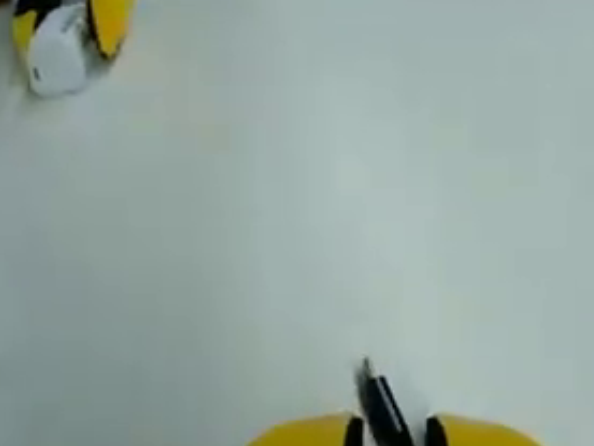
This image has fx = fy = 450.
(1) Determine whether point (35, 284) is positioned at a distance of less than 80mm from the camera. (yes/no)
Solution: No
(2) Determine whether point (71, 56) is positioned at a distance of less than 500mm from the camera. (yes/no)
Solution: Yes
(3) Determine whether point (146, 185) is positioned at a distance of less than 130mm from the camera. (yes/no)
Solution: No
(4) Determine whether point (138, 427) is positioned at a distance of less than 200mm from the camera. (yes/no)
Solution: Yes
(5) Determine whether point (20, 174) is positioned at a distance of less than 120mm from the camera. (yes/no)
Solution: No
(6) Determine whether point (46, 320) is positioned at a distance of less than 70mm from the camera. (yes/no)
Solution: No
